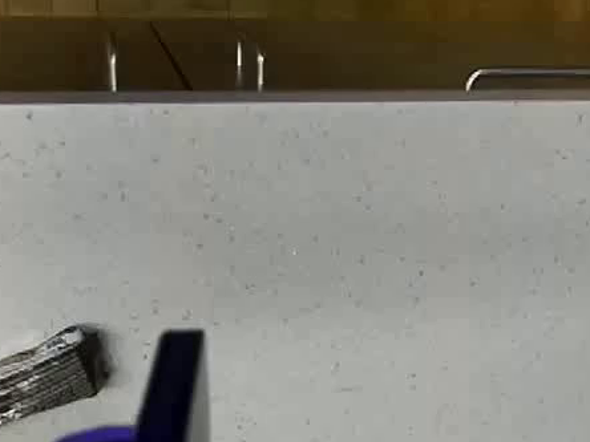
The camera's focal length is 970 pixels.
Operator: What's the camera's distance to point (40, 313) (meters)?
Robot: About 0.488 m.
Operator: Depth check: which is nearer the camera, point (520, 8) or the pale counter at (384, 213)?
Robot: Going with the pale counter at (384, 213).
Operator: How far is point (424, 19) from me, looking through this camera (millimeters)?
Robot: Approximately 1478 mm.
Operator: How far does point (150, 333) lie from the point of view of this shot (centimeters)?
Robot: About 50.4 cm.
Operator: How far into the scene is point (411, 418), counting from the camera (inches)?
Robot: I'd estimate 21.8 in.
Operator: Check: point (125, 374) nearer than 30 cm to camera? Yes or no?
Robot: No.
